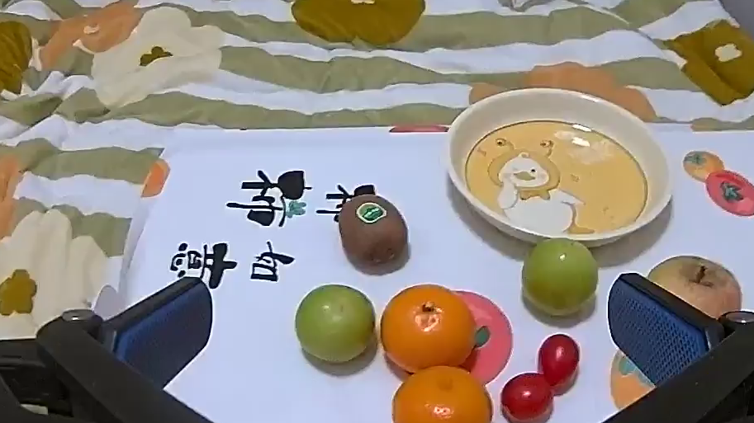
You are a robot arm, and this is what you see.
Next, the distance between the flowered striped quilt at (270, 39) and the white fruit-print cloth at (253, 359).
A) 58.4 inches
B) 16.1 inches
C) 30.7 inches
C

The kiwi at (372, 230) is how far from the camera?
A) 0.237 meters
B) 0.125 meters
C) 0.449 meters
C

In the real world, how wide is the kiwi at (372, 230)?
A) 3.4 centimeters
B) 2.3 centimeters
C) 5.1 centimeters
C

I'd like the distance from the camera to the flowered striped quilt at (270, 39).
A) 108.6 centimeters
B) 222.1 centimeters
A

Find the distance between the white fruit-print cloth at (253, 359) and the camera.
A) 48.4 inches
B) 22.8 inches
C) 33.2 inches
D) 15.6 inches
D

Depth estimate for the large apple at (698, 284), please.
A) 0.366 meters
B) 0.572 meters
A

